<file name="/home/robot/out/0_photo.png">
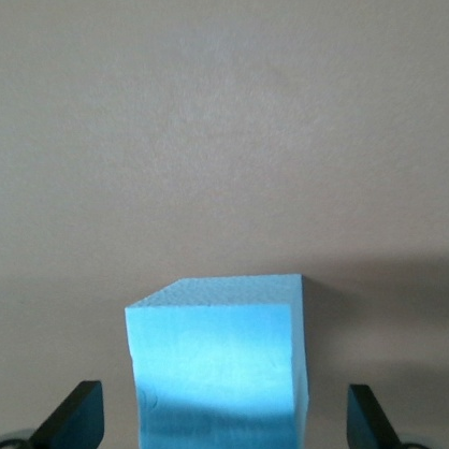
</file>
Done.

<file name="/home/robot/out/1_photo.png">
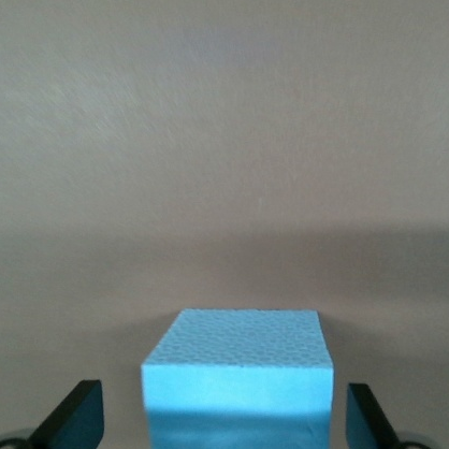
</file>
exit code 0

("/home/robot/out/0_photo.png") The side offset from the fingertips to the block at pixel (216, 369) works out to 0.2 centimeters left.
